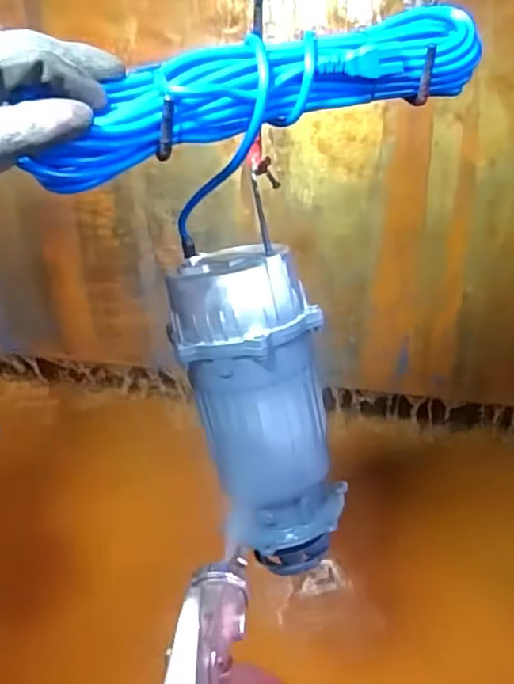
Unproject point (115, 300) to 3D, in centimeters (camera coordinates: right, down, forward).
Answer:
(-33.6, -10.2, 155.8)

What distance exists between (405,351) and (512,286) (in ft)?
0.91

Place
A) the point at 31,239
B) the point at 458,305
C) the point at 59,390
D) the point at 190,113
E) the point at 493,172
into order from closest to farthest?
1. the point at 190,113
2. the point at 493,172
3. the point at 458,305
4. the point at 31,239
5. the point at 59,390

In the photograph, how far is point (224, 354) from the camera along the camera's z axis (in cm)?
61.8

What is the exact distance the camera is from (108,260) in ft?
4.90

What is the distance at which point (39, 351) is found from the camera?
5.527 ft

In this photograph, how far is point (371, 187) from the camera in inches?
50.24

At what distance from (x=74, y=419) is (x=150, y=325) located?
46.0 cm

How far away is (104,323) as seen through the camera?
160.0 cm

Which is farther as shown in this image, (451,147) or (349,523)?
(349,523)

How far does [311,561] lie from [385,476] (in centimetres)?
99.5

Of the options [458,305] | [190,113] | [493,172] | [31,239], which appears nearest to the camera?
[190,113]

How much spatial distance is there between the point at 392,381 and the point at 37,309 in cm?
89.1

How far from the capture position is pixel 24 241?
1.51 metres

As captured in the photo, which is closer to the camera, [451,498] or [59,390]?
[451,498]

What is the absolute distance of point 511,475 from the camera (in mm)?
1596

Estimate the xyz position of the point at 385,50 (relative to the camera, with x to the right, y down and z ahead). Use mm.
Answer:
(97, -219, 458)

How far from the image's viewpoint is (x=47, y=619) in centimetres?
133.7

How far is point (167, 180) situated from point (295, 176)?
0.30m

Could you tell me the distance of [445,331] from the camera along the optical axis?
1369 millimetres

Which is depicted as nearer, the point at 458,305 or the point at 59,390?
the point at 458,305

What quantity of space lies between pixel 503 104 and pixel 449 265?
1.111 ft

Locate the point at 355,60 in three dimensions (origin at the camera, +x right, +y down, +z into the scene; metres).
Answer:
(0.074, -0.210, 0.456)
